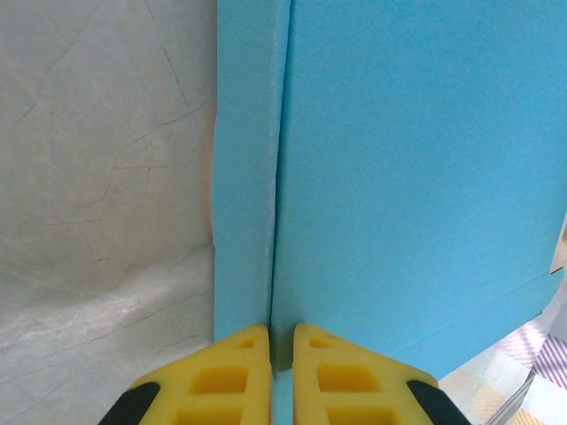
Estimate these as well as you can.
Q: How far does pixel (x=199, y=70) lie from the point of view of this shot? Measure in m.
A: 0.088 m
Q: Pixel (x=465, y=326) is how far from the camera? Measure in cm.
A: 17.7 cm
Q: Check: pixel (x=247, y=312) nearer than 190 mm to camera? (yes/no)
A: Yes
